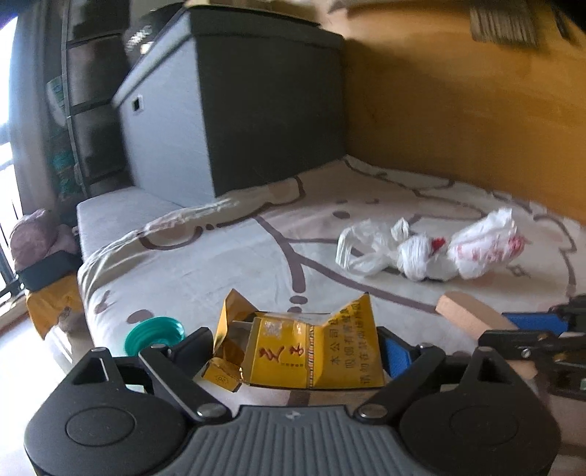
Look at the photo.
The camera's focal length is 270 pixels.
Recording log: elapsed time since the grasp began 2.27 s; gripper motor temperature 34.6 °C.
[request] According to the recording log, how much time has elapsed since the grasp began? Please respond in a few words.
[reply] 2.27 s
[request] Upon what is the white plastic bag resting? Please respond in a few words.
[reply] On the patterned sheet
[request] How much farther off is the wooden wall at x=458, y=110 than the patterned bed sheet at x=220, y=264?
[reply] by 9.7 cm
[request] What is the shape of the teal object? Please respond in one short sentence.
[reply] The teal object is round.
[request] What depth would a depth sensor at the camera report for the green round lid at x=154, y=331?
[reply] That's 18.8 cm.
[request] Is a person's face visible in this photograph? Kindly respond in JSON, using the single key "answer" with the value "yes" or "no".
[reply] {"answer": "no"}
[request] Estimate how far from the lens point x=73, y=352 is.
[reply] Looks like 88.1 cm.
[request] Which of the two, the flattened yellow carton at x=311, y=352 or point x=269, y=59, is further from the camera?
[reply] Point x=269, y=59 is the more distant one.
